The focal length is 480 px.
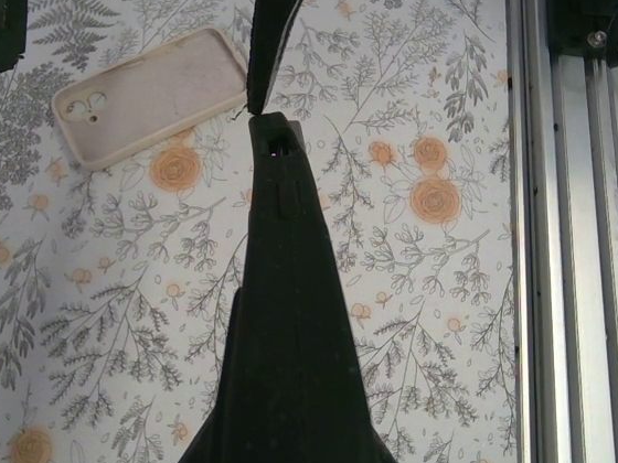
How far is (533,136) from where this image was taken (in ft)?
1.336

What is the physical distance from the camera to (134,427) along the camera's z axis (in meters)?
0.308

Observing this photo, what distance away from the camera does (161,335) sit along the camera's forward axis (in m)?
0.328

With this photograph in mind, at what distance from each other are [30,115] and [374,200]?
0.283 metres

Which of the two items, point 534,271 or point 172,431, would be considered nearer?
point 172,431

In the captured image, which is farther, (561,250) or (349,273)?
(561,250)

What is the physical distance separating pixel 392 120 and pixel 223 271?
185 mm

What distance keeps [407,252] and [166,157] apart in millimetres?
200

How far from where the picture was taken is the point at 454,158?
392 mm

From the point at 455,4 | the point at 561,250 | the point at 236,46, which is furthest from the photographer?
the point at 455,4

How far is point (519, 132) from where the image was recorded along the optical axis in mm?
405

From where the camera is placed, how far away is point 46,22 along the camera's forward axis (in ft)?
1.305

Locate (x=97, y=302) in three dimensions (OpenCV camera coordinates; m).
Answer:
(-0.151, 0.051, 0.330)

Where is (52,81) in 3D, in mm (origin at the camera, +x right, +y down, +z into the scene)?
(-212, -125, 381)

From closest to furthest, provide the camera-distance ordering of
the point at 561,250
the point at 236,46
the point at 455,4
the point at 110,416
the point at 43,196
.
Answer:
the point at 110,416
the point at 43,196
the point at 561,250
the point at 236,46
the point at 455,4

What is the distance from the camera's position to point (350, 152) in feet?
1.264

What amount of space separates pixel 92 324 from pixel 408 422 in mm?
229

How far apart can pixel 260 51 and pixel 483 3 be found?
0.382m

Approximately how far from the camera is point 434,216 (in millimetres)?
375

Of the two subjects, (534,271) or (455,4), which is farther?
(455,4)

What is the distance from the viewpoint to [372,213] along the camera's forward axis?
0.371 m

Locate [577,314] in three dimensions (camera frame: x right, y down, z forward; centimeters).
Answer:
(19.5, 6.1, 35.9)

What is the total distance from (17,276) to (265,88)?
0.279 meters
